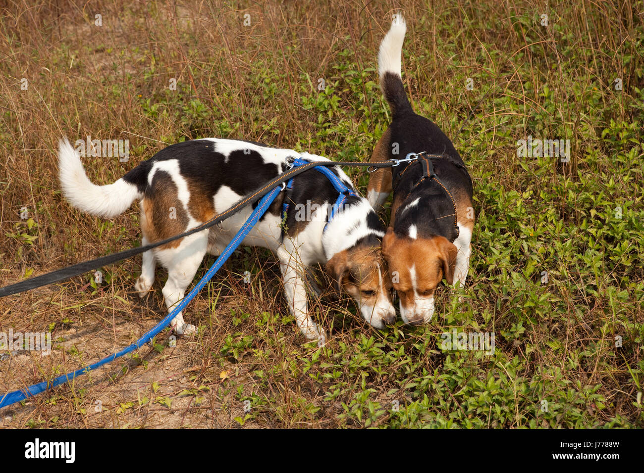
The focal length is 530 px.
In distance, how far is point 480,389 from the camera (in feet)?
10.6

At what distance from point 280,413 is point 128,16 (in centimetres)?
622

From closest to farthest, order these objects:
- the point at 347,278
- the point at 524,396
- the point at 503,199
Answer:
the point at 524,396 < the point at 347,278 < the point at 503,199

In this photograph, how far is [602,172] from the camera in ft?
15.4

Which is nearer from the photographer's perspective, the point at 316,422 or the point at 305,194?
the point at 316,422

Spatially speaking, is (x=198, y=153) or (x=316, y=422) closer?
(x=316, y=422)

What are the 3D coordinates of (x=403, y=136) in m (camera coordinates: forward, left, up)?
(4.53, -0.70, 0.86)

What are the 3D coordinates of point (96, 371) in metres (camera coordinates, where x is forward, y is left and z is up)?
(3.90, 1.66, -0.99)

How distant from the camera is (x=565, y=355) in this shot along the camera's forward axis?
3.45 meters

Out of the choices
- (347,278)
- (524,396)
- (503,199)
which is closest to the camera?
(524,396)

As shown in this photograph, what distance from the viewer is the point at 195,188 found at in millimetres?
3869

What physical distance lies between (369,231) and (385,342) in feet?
2.58

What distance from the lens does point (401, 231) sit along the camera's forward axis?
363 cm

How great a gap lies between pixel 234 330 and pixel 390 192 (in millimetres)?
1895

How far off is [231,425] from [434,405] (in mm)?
1300

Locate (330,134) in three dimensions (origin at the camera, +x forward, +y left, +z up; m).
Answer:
(5.40, -0.08, 1.04)

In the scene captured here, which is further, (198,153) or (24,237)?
(24,237)

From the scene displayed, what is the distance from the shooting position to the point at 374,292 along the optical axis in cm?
365

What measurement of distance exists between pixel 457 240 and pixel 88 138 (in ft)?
11.8

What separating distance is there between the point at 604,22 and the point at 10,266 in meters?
6.46

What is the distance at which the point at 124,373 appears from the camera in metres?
3.84

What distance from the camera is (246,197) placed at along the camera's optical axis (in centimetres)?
364

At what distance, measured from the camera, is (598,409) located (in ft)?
10.3
